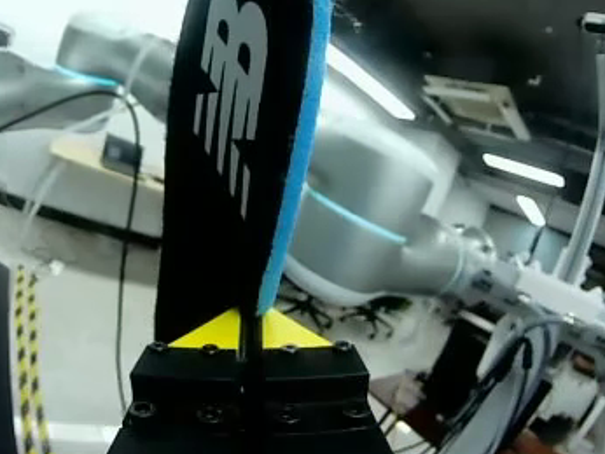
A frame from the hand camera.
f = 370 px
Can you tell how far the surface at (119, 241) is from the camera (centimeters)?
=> The surface at (119, 241) sits about 309 centimeters away.
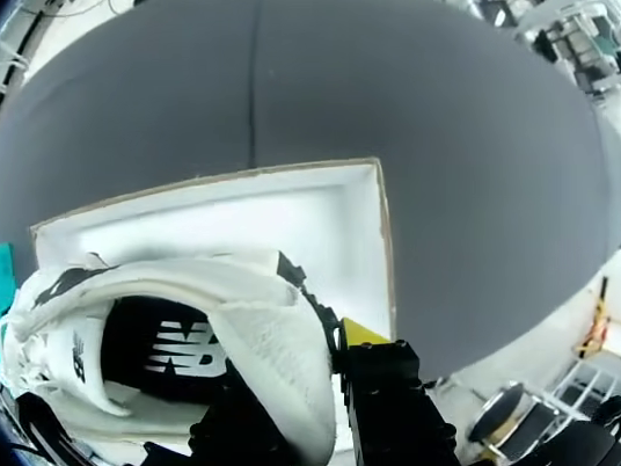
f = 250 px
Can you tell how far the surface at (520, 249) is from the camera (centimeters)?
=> The surface at (520, 249) sits about 31 centimeters away.
